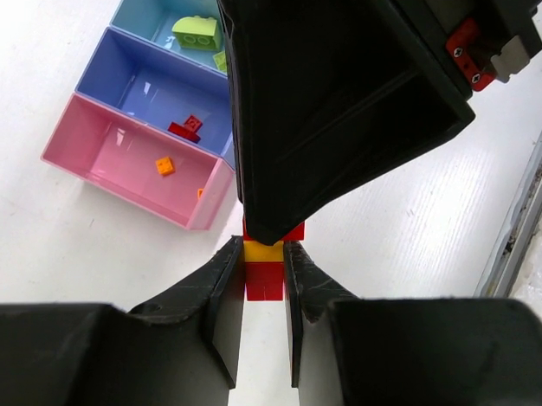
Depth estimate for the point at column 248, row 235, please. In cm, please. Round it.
The point at column 248, row 235 sits about 13cm away.
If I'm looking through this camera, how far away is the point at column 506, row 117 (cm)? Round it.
I'd estimate 37cm.
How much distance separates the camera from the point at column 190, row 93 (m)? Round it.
About 0.40m from the camera.
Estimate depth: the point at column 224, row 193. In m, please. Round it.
About 0.39m from the camera.
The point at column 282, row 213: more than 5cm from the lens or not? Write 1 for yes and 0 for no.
1
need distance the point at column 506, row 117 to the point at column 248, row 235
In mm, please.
~386mm
